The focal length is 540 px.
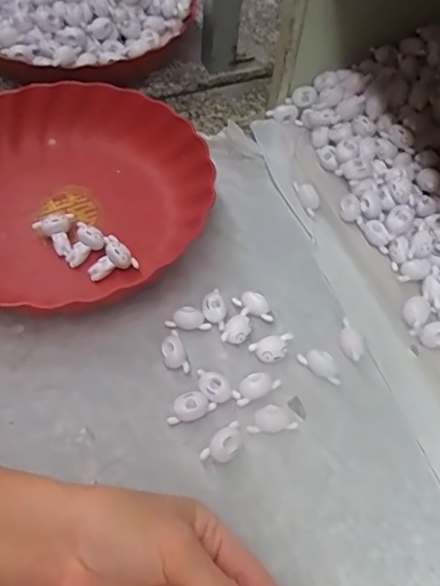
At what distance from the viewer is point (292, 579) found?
1.059 ft

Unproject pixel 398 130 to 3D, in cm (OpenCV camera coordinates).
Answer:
(15.3, -14.0, 46.7)

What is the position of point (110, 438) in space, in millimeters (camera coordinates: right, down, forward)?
(-74, 98, 359)

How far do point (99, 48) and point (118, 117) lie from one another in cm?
8.1

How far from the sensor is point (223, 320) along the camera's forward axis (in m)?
0.409

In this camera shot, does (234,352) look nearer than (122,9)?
Yes

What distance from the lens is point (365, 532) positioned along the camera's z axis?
13.30 inches

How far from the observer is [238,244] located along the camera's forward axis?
470 mm

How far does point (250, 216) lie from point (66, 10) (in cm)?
27.1

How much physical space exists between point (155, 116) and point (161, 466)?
312mm

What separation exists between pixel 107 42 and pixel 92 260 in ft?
0.807

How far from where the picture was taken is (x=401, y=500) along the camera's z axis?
0.348 m

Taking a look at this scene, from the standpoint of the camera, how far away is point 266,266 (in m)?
0.455

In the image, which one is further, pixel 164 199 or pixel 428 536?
pixel 164 199

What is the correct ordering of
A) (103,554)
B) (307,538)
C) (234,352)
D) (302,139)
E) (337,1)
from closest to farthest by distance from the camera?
1. (103,554)
2. (307,538)
3. (234,352)
4. (337,1)
5. (302,139)

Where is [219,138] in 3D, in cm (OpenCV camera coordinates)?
(-0.1, -14.7, 50.6)

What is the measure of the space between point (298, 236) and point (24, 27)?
1.125 feet

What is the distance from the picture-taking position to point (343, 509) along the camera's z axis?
34.4 centimetres

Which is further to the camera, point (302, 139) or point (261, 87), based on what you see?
point (261, 87)

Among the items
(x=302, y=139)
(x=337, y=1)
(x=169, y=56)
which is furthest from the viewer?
(x=169, y=56)

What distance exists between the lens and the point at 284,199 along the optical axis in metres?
0.494

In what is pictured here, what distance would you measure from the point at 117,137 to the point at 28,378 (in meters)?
0.254

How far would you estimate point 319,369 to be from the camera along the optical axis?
1.291ft
